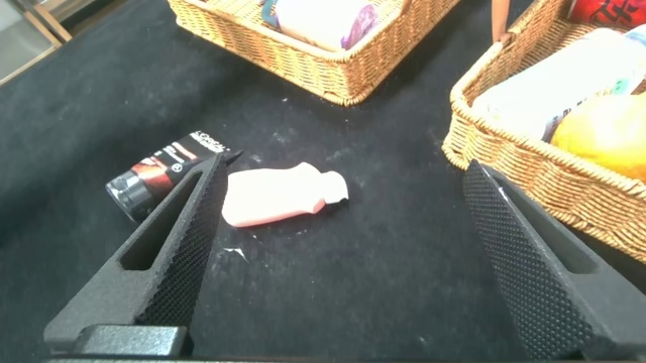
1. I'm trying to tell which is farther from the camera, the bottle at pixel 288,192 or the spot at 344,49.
the spot at 344,49
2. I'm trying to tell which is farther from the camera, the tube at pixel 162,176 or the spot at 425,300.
the tube at pixel 162,176
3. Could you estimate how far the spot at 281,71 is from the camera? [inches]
approx. 16.2 inches
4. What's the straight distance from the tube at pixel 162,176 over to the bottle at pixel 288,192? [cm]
approx. 13.5 centimeters
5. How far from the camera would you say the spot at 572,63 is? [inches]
approx. 10.2 inches
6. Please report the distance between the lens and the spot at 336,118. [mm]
approx. 365 millimeters
